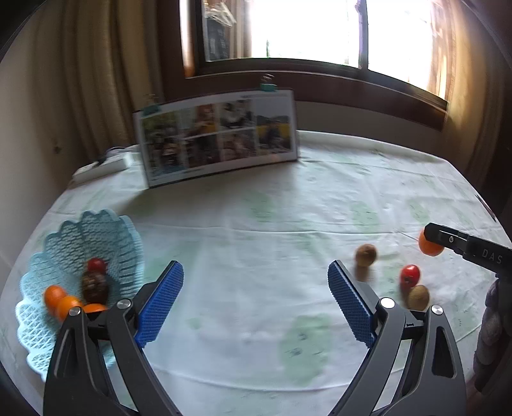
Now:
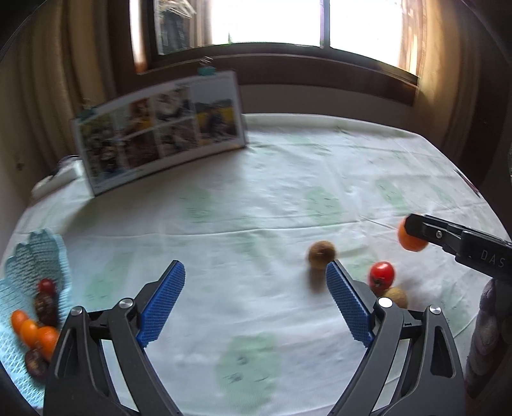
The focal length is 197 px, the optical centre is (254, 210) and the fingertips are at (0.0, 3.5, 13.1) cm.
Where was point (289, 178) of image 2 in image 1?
[336, 192]
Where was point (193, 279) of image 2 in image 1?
[259, 268]
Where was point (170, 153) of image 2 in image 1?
[230, 158]
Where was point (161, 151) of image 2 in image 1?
[222, 155]
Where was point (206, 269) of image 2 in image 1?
[271, 260]
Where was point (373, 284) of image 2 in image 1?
[403, 282]
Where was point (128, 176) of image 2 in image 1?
[186, 173]
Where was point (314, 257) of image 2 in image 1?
[361, 256]
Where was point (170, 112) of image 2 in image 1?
[234, 120]
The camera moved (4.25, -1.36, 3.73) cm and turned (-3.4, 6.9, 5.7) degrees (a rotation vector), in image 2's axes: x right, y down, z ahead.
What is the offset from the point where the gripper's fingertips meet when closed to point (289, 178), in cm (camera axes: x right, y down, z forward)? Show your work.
Match in image 1: (336, 192)
Lens distortion: too large to triangulate
Depth by eye ~ 26.6 cm
Right of the camera = (x - centre x) * depth / focal length = (289 - 254) * 26.6 / 197 = 4.7 cm
Down from the camera = (y - centre y) * depth / focal length = (178 - 210) * 26.6 / 197 = -4.3 cm
Offset = (right, down, depth) - fingertips = (4.7, -4.3, 26.6) - (0.0, 3.5, 13.1) = (4.7, -7.8, 13.5) cm
Between the fingers? no
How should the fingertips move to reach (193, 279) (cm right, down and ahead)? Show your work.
Match in image 1: (259, 268)
Lens distortion: too large to triangulate
Depth by eye ~ 16.3 cm
Right of the camera ~ -5.4 cm
Down from the camera ~ 6.2 cm
Offset = (right, down, depth) - fingertips = (-5.4, 6.2, 16.3) - (0.0, 3.5, 13.1) = (-5.4, 2.7, 3.2) cm
Between the fingers? no
